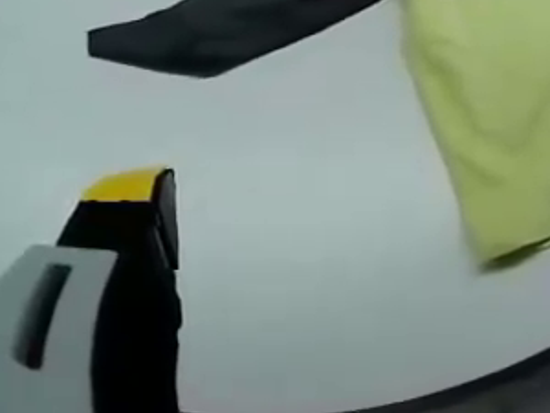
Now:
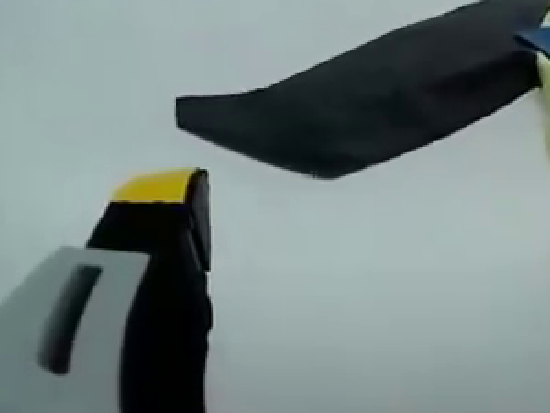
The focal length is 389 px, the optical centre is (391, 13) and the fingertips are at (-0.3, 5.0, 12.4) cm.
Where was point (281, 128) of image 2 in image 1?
[172, 41]
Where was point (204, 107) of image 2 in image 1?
[110, 35]
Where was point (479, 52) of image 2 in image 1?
out of view
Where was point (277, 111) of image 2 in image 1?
[169, 27]
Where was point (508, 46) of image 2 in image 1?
out of view
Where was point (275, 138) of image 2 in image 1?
[167, 50]
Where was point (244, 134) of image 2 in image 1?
[142, 51]
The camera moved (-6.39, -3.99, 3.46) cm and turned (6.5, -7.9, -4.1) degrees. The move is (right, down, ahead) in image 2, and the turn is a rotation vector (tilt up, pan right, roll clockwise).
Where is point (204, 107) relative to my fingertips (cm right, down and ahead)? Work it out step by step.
Match in image 1: (110, 35)
Lens distortion: too large to triangulate
Estimated depth ~ 27.9 cm
Right of the camera ~ -15.0 cm
Down from the camera ~ 7.5 cm
Offset = (right, down, depth) - fingertips = (-15.0, 7.5, 27.9) - (-0.3, 5.0, 12.4) = (-14.7, 2.5, 15.5) cm
Would closing now pinch that exact spot? no
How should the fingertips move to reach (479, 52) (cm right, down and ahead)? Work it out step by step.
Match in image 1: out of view, so can't triangulate
Estimated depth ~ 34.7 cm
Right of the camera ~ 8.0 cm
Down from the camera ~ 3.5 cm
Offset = (right, down, depth) - fingertips = (8.0, 3.5, 34.7) - (-0.3, 5.0, 12.4) = (8.3, -1.5, 22.3) cm
Would closing now pinch that exact spot? no
